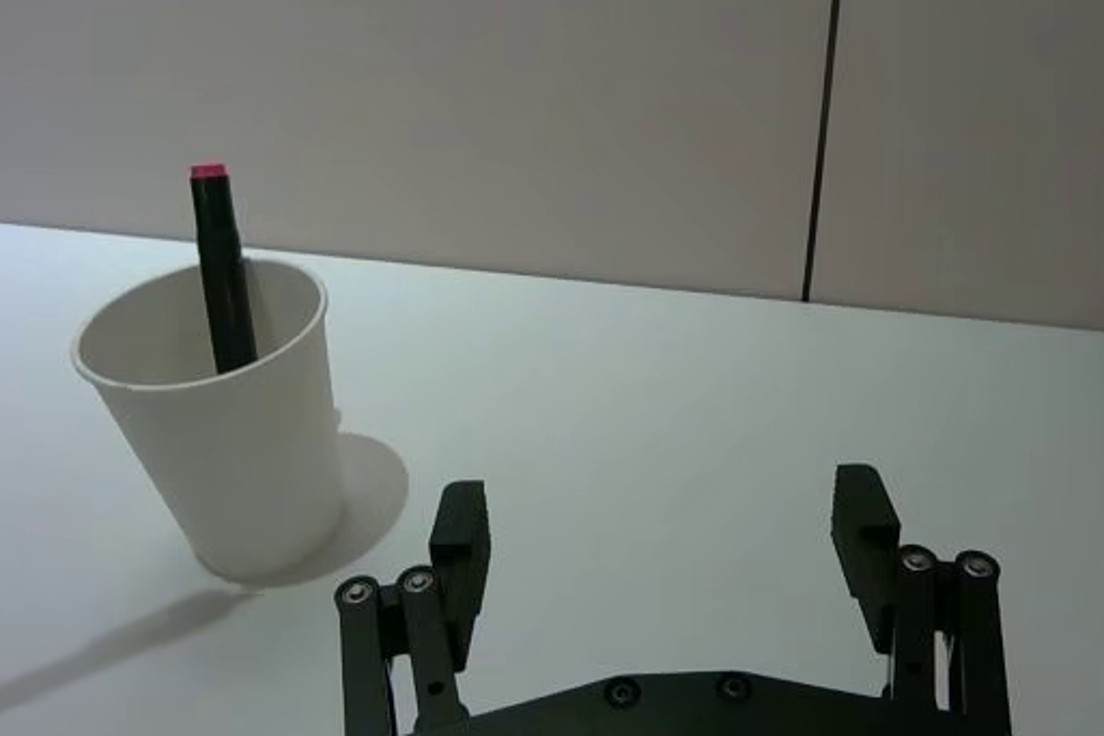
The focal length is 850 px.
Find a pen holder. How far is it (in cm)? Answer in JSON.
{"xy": [235, 448], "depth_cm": 30.9}
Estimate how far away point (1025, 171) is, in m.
0.46
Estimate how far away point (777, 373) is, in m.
0.47
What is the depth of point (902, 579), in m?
0.15
